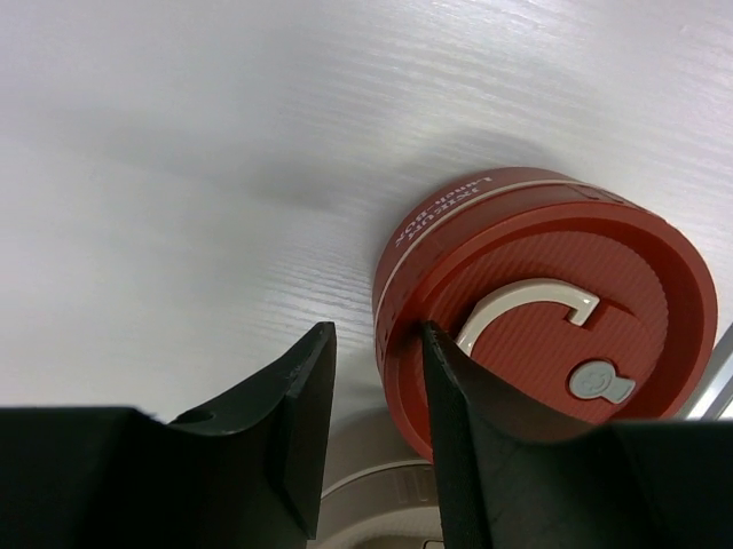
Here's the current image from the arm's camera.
### how far sideways is the round red ribbed plastic lid from the tool tip
6.5 centimetres to the right

### How far must the jaws travel forward to reach the level of the round red ribbed plastic lid?
1.4 centimetres

